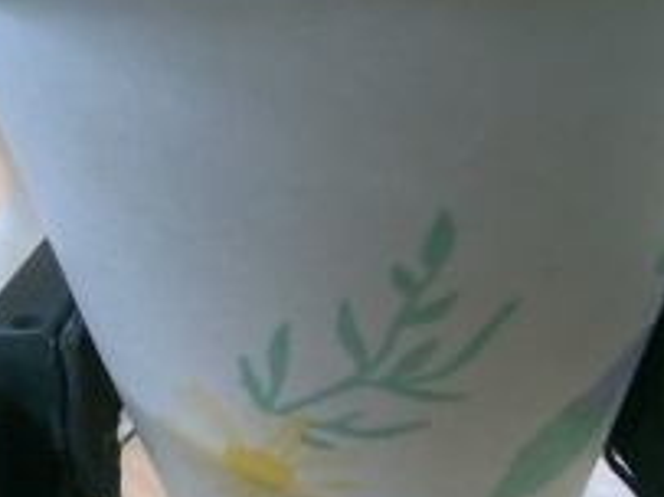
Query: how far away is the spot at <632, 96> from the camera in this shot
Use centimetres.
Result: Around 4.3 centimetres.
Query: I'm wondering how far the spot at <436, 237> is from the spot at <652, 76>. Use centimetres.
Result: Around 1.6 centimetres.
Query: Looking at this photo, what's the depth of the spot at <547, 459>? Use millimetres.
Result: Around 70 millimetres.
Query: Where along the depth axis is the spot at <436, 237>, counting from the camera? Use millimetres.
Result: Around 47 millimetres.
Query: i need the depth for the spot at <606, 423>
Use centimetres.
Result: Around 7.6 centimetres.
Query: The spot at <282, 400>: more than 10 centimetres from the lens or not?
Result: Nope.
